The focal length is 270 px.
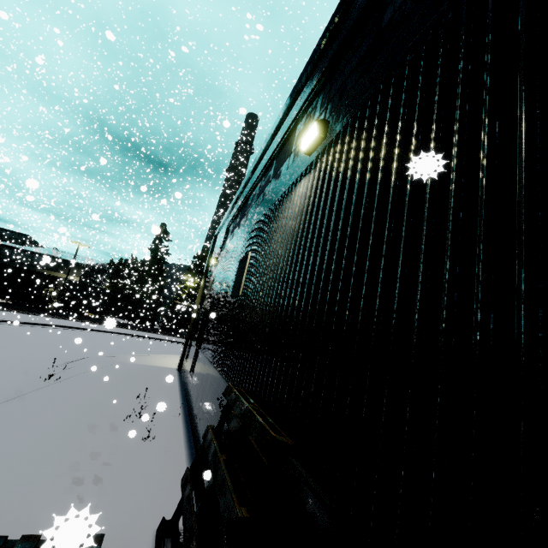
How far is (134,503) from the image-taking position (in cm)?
390

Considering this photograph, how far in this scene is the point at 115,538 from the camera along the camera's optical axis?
327 centimetres

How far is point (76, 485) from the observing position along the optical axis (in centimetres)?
403

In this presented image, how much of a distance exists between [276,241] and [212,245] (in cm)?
1191

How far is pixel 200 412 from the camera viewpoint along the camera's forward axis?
6484mm

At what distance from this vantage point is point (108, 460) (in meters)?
4.87

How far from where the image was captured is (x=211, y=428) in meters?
3.75

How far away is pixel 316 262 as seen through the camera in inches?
115

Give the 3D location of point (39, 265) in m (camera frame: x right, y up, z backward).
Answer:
(-35.26, 1.22, -41.25)

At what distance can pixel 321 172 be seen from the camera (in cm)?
348

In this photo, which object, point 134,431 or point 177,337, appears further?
point 177,337

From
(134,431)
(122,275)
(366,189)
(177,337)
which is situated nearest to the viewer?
(366,189)

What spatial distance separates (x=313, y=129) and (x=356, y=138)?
3.43 ft

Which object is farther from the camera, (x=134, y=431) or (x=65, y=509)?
(x=134, y=431)

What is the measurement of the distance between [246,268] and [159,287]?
172 ft

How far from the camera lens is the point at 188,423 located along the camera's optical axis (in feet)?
24.4

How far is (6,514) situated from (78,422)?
303cm

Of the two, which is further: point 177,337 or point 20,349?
point 177,337

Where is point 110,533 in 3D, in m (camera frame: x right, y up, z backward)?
(-1.98, -3.15, -3.33)

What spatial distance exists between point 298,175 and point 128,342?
24.0 m

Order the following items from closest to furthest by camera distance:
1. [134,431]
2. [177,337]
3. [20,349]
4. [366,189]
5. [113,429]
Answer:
[366,189]
[134,431]
[113,429]
[20,349]
[177,337]

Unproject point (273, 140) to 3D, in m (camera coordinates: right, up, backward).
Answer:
(-0.01, 3.58, -7.36)

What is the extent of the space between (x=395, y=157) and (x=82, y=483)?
19.4ft
